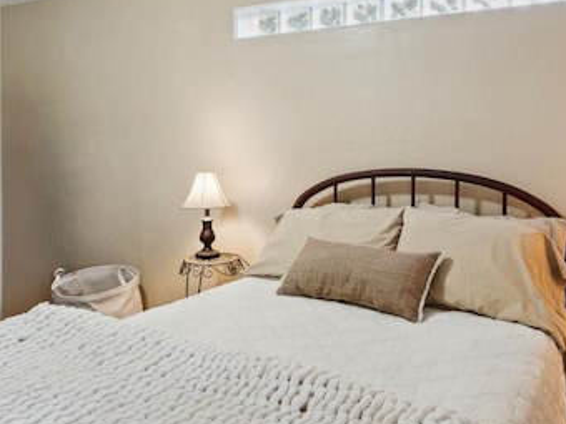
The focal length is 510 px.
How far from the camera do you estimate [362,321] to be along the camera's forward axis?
6.19 ft

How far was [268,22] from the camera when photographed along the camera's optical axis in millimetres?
2906

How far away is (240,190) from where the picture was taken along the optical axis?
3053 mm

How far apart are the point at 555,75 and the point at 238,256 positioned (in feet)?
6.25

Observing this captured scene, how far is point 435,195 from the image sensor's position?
2.44 metres

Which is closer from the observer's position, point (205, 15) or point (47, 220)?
point (205, 15)

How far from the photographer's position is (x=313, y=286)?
2.12m

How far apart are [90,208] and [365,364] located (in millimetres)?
2697

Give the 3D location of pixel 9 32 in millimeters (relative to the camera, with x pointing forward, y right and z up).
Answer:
(3931, -2075, 1381)

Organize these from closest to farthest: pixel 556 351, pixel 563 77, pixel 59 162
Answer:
1. pixel 556 351
2. pixel 563 77
3. pixel 59 162

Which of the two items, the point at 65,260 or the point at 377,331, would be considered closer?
the point at 377,331

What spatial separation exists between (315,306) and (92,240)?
2.20 metres

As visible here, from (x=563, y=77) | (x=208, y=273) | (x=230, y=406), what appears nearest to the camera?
(x=230, y=406)

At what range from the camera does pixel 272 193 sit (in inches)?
116

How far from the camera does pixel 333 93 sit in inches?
105

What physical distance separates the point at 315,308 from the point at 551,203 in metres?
1.12

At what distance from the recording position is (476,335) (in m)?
1.72

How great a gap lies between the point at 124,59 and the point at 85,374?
8.43 feet

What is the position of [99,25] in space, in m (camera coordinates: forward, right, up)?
(3.53, -1.27, 1.30)

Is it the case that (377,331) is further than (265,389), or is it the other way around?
(377,331)

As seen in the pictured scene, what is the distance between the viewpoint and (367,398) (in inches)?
45.5

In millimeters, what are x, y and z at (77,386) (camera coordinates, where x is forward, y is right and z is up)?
(1319, -484, -407)

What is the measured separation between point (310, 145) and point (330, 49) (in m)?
0.53
